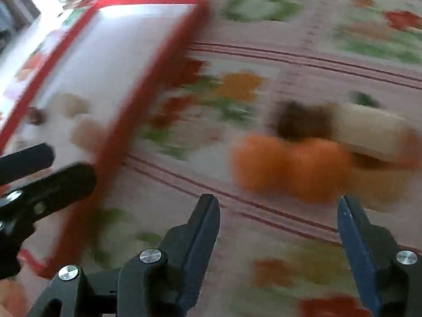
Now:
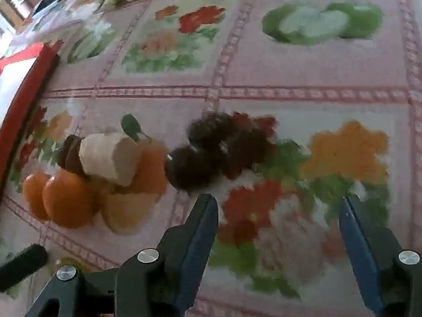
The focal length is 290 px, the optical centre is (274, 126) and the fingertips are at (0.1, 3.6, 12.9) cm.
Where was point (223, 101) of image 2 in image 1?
out of view
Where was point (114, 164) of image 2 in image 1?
[395, 140]
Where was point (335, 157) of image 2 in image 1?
out of view
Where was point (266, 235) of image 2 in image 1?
out of view
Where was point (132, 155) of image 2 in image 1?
[404, 134]
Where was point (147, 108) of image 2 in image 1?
[381, 91]
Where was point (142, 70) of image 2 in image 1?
[360, 52]
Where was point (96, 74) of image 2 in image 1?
[292, 41]
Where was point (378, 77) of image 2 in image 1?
out of view
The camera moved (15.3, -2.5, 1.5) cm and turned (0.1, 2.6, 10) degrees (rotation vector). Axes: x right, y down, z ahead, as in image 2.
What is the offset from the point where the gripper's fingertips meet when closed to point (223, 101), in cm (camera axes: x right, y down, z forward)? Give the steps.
In image 1: out of view, so can't triangulate
Depth ≈ 17.5 cm
Right of the camera = (x − centre x) × depth / focal length = (223 − 274) × 17.5 / 290 = -3.1 cm
Down from the camera = (y − centre y) × depth / focal length = (101 − 126) × 17.5 / 290 = -1.5 cm
From the fingertips = (right, down, depth) − fingertips = (-3.1, -1.5, 17.5) − (0.1, 3.6, 12.9) = (-3.2, -5.1, 4.6) cm
Would closing now pinch that exact spot? no
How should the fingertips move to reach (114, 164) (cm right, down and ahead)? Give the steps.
In image 1: (395, 140)
Lens distortion: too large to triangulate
Depth ≈ 14.3 cm
Right of the camera ≈ -8.9 cm
Down from the camera ≈ 2.1 cm
From the fingertips = (right, down, depth) − fingertips = (-8.9, 2.1, 14.3) − (0.1, 3.6, 12.9) = (-9.0, -1.5, 1.4) cm
Would closing now pinch that exact spot? no
